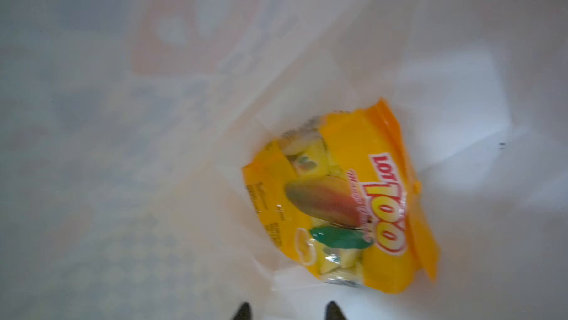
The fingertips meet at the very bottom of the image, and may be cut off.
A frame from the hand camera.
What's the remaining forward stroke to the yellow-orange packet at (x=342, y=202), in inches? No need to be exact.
3
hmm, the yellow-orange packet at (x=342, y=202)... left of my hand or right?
right
